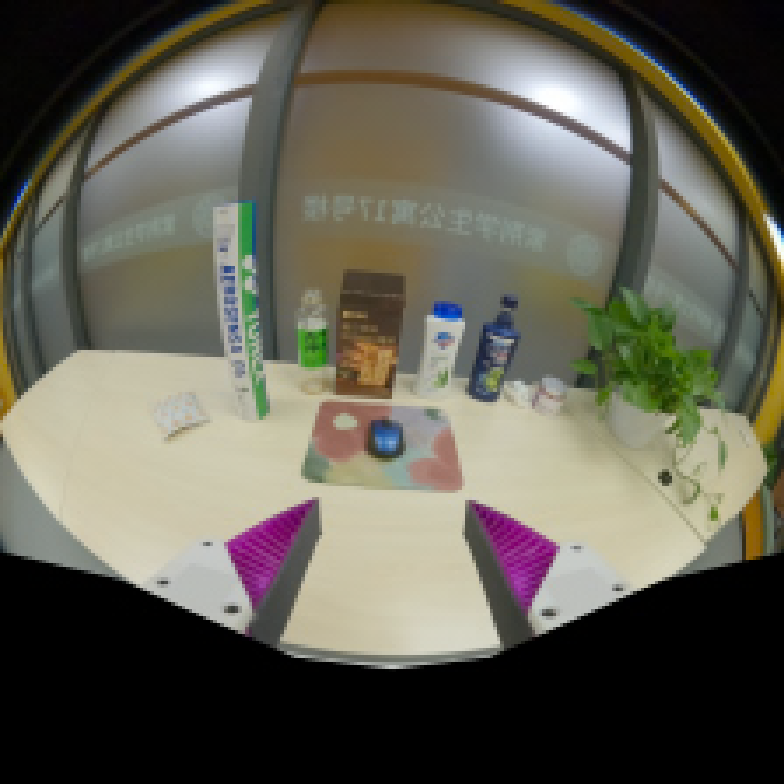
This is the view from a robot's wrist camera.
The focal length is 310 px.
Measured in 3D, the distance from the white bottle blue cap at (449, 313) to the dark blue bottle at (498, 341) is 11.8 centimeters.
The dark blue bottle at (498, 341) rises 17.8 centimeters from the table.
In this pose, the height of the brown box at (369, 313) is 24.5 centimeters.
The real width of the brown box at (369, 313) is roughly 10.9 centimeters.
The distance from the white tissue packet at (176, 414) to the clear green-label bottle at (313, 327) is 31.9 centimeters.
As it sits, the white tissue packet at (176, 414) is 2.7 centimeters tall.
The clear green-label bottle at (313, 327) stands 20.5 centimeters high.
